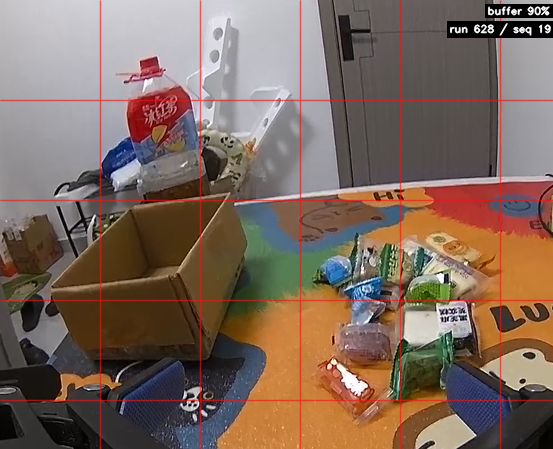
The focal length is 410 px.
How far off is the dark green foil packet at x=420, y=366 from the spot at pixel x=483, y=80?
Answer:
Around 198.8 cm.
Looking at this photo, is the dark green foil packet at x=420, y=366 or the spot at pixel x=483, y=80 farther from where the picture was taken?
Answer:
The spot at pixel x=483, y=80.
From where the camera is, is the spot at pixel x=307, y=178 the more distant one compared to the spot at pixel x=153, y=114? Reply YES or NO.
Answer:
YES.
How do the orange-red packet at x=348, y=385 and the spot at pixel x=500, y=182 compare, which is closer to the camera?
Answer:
Going with the orange-red packet at x=348, y=385.
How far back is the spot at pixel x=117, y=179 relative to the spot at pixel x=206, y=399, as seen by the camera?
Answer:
Approximately 175.1 cm.
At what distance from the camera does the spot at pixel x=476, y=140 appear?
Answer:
196.1 cm from the camera.
